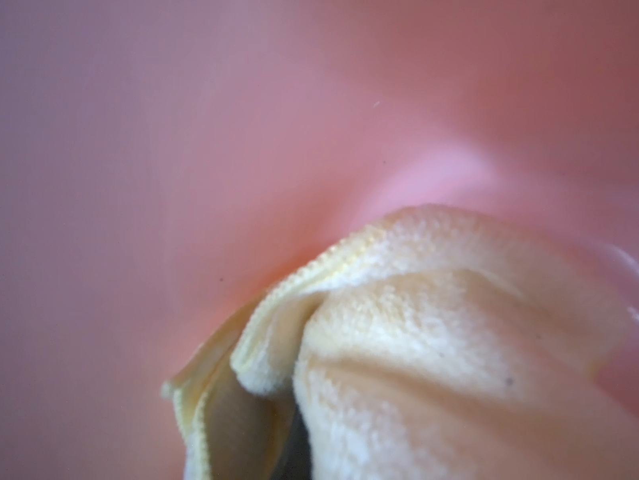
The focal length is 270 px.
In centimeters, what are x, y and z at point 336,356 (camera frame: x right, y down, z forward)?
(0.5, 2.9, 7.1)

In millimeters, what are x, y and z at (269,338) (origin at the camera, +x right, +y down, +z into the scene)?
(-14, 26, 78)

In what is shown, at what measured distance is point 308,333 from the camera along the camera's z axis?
7.8cm

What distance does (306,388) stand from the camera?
0.07 m

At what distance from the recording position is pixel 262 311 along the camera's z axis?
80 millimetres

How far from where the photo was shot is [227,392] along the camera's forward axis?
0.263ft

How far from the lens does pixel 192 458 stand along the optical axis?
75 mm

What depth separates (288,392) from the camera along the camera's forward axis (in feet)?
0.27

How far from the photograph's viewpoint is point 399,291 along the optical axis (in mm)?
66

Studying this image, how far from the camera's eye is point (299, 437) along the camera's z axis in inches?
2.60

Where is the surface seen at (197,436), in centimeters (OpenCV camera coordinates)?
(-3.4, 5.1, 7.6)

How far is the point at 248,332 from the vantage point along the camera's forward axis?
0.267 feet
